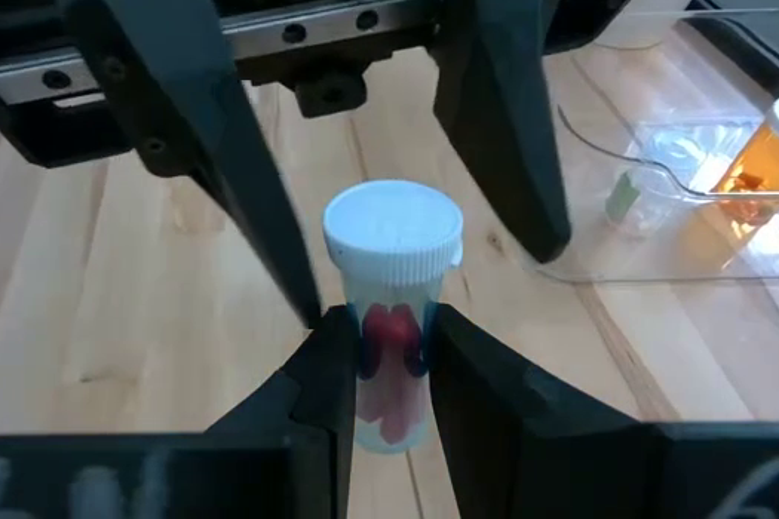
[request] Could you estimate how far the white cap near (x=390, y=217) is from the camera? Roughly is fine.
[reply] around 9 cm
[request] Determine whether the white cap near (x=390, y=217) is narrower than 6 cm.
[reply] yes
